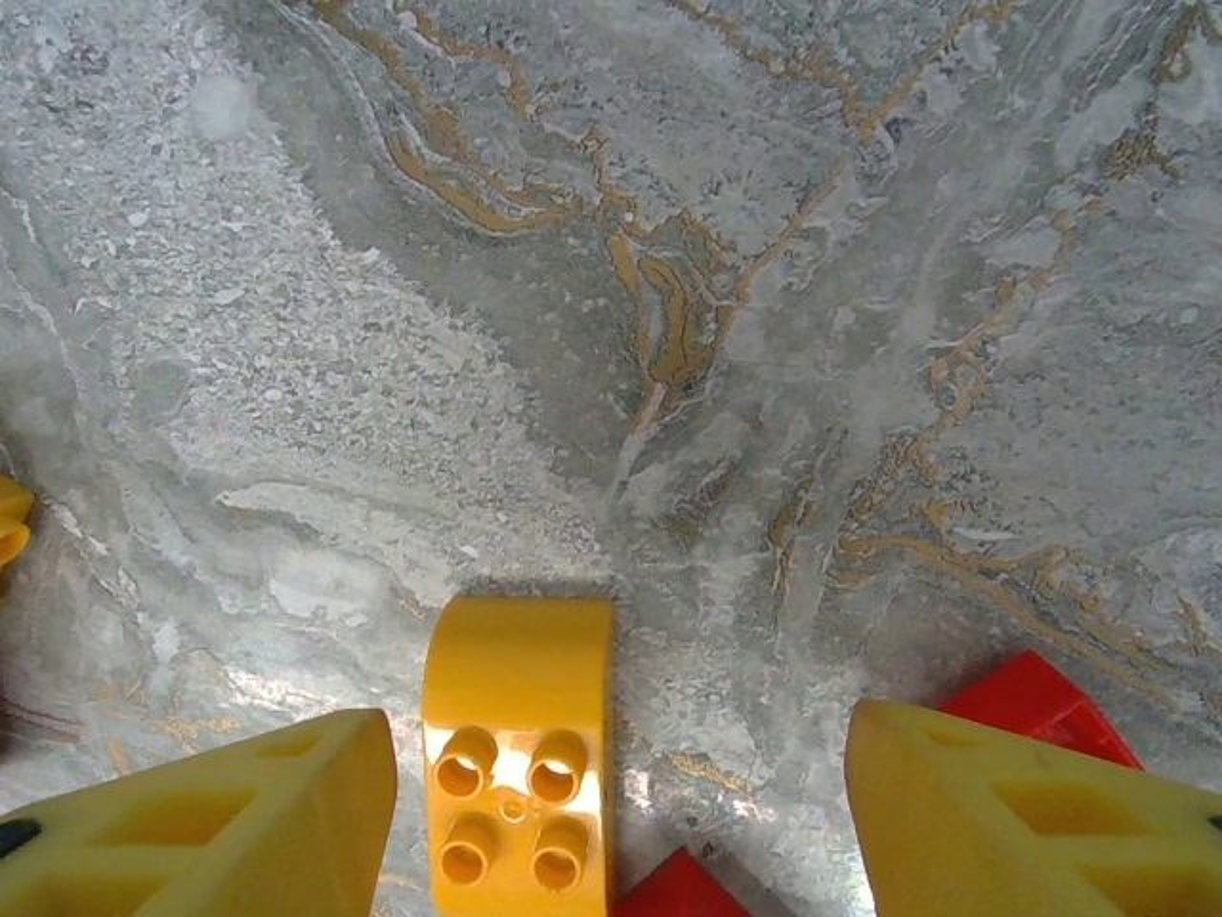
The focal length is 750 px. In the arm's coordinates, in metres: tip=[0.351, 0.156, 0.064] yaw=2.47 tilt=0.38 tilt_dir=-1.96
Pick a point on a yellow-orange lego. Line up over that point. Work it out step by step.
Yellow-orange lego: at (516, 702)
Going straight down, the gripper lands at: (648, 627)
Error right in the picture ~ -0.022 m
Error up in the picture ~ -0.008 m
Picture right, in the arm's axes = (cos(yaw), sin(yaw)) = (cos(2.47), sin(2.47)) = (-0.783, 0.622)
Picture up, in the arm's axes = (-sin(yaw), cos(yaw)) = (-0.622, -0.783)
Move = error right * picture right + error up * picture up = -0.022 * (-0.783, 0.622) + (-0.008) * (-0.622, -0.783) = (0.022, -0.007) m
Goal = tip + move = (0.351, 0.156) + (0.022, -0.007) = (0.373, 0.149) m
Length of the move = sqrt(0.022**2 + (-0.007)**2) = 0.023 m
Already lined up (within 0.02 m)? 0.023 >= 0.02, so no
